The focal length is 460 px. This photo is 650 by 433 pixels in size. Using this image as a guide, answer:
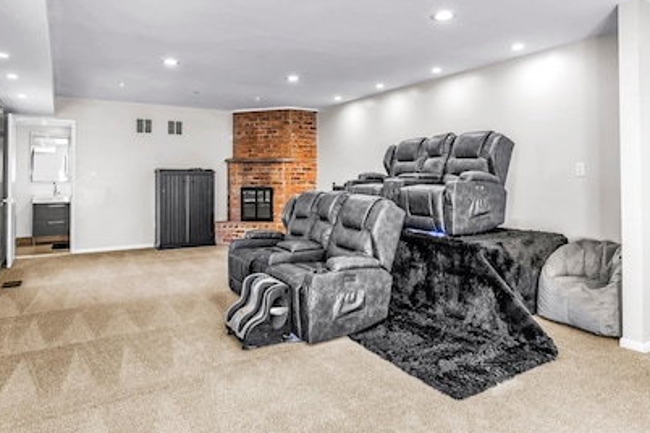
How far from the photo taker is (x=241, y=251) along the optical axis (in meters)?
4.82

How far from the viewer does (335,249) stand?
4.24 metres

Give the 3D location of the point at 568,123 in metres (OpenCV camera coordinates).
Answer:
(2.34, -0.91, 4.36)

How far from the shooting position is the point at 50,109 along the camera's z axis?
20.0 feet

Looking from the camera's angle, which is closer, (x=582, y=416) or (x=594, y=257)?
(x=582, y=416)

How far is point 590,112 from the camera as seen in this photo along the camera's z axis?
13.7 feet

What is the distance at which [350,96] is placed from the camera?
22.4 feet

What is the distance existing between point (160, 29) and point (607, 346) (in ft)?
13.8

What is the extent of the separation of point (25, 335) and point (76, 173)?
413cm

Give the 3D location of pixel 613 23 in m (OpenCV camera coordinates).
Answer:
(2.34, -1.57, 3.58)

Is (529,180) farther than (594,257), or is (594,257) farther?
(529,180)

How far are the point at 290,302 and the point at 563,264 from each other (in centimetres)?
241

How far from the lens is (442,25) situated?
3619mm

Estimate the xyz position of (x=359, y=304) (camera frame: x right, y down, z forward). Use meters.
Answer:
(0.27, 0.67, 3.71)

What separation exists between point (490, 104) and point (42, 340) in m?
4.77

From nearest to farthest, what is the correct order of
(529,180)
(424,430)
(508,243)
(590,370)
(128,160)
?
(424,430) → (590,370) → (508,243) → (529,180) → (128,160)

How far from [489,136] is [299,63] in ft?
7.01

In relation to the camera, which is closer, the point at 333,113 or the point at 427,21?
the point at 427,21

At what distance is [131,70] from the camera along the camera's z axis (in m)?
5.06

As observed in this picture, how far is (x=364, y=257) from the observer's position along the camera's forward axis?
151 inches

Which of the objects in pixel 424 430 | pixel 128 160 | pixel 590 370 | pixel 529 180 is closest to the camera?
pixel 424 430

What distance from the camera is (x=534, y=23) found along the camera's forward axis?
11.8ft

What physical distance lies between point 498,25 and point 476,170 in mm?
1459
